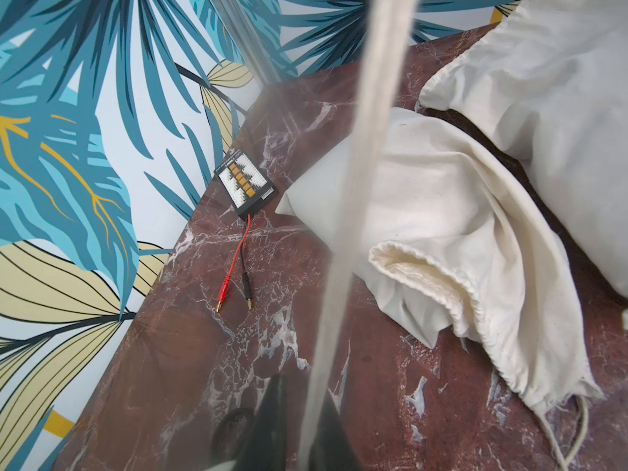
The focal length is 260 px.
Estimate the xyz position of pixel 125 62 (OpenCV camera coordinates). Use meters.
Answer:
(-0.287, -0.246, 0.380)

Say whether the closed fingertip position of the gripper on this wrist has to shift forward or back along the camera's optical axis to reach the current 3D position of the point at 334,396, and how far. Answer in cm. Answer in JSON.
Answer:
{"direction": "forward", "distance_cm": 14.2}

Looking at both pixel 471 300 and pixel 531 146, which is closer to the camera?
pixel 471 300

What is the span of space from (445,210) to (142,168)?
43.5 cm

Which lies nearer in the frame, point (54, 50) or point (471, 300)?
point (471, 300)

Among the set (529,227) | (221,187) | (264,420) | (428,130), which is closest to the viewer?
(264,420)

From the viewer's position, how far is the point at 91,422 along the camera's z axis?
0.330 meters

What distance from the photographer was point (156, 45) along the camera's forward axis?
416mm

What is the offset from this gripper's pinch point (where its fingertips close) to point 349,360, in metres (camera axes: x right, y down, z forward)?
(0.039, 0.057, 0.152)

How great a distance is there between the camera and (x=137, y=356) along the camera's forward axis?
35.2 cm

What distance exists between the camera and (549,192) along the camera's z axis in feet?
0.696

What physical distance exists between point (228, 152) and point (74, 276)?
1.036ft

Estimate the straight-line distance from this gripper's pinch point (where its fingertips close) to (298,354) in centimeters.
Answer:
18.3

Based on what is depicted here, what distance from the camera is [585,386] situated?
0.174 m

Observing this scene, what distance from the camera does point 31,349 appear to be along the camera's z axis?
304 mm

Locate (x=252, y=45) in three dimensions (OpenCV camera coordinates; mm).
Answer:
(-135, -385, 561)

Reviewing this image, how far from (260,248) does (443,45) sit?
0.393 metres

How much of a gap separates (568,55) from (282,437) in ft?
0.960

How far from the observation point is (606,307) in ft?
0.664

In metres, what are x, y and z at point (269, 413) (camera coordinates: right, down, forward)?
(-0.013, 0.046, 0.072)

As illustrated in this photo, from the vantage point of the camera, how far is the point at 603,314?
20.2cm

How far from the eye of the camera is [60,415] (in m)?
0.331

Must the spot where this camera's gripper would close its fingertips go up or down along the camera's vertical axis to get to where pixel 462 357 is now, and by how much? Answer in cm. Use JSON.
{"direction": "down", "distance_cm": 4.0}

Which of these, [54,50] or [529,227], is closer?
[529,227]

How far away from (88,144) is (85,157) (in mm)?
18

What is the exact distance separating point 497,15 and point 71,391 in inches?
32.25

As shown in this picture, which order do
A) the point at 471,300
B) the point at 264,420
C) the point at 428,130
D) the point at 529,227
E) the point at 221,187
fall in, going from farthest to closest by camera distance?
the point at 221,187
the point at 428,130
the point at 529,227
the point at 471,300
the point at 264,420
